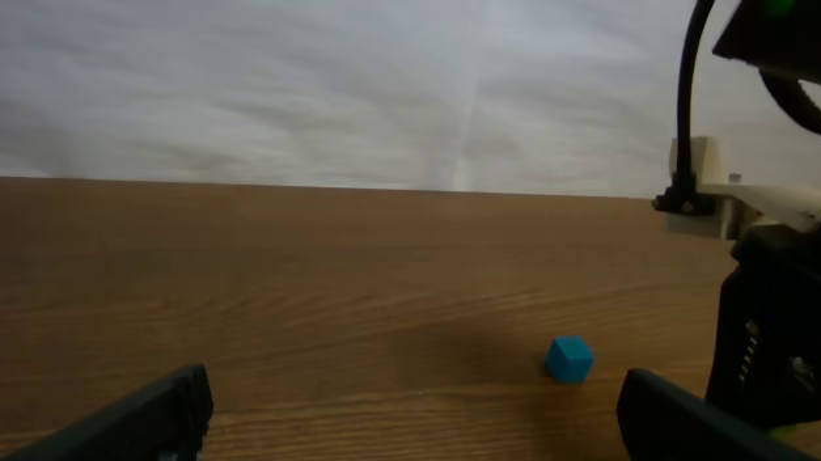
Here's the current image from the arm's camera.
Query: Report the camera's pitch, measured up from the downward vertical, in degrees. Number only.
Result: 62
